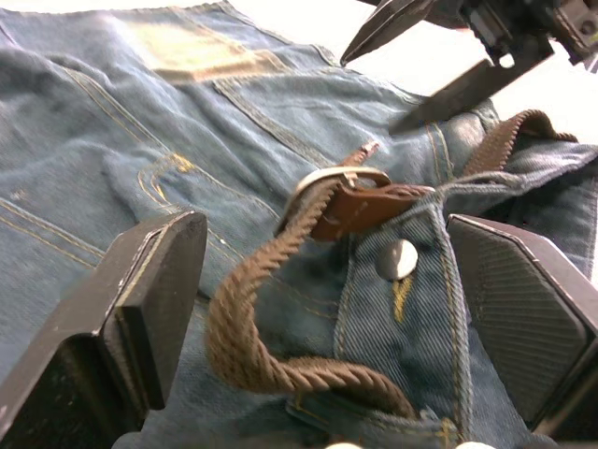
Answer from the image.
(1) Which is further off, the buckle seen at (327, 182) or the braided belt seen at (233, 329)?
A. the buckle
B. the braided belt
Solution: A.
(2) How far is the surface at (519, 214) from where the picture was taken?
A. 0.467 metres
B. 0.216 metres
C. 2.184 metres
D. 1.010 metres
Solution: B.
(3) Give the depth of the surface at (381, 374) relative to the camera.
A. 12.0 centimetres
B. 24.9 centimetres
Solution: A.
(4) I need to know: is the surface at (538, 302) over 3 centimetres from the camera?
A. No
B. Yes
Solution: B.
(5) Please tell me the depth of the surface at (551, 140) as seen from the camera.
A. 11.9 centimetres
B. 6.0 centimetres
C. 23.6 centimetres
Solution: C.
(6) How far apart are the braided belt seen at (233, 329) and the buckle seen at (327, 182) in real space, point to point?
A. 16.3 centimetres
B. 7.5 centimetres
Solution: B.
